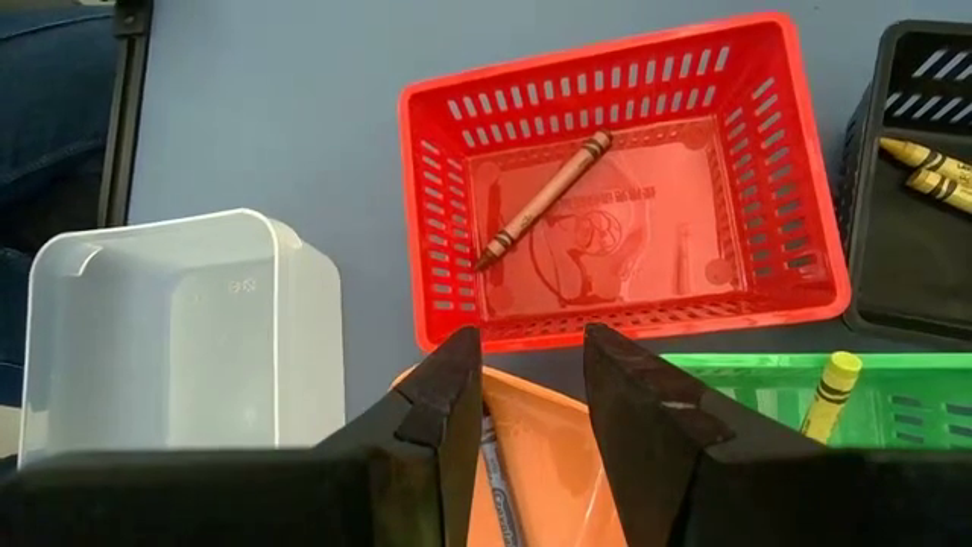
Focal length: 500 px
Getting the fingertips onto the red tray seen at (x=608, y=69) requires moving 4.0 cm to the right, 6.2 cm up and 11.9 cm forward.
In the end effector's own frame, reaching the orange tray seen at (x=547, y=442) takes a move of 1.9 cm to the right, 9.8 cm down and 8.9 cm forward.
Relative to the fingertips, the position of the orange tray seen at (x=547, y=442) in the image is lower.
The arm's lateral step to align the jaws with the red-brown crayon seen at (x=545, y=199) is 1.9 cm to the right.
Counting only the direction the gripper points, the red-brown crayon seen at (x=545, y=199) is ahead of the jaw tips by 13.6 cm.
